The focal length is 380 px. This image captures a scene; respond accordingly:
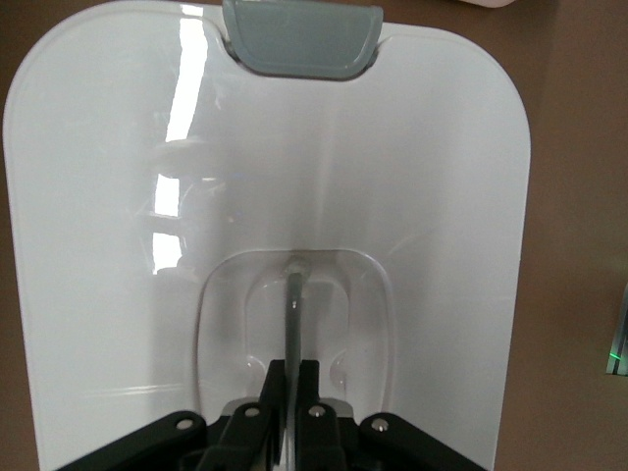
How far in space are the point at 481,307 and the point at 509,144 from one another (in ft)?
0.257

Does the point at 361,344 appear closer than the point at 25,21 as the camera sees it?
Yes

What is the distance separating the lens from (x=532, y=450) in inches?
22.13

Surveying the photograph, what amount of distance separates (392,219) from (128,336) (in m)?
0.133

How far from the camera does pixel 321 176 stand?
0.171 metres

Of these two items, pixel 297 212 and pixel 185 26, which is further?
pixel 297 212

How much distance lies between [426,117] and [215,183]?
0.098 m

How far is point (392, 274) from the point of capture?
186mm

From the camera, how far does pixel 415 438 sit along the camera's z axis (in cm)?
10.3

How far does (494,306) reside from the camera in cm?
18.7

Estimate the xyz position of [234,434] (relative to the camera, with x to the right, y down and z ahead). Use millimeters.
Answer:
(-23, 54, 104)

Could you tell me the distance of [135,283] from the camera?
170mm

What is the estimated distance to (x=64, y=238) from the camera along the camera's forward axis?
0.156 meters

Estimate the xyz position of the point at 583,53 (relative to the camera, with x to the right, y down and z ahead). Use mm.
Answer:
(357, -250, 505)

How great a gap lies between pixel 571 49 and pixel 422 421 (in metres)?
0.542

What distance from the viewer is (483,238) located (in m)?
0.180

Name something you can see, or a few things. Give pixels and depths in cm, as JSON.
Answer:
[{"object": "grey clip", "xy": [302, 39], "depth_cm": 15.0}, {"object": "lid", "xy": [265, 177], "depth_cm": 16.9}]

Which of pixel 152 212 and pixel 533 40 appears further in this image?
pixel 533 40
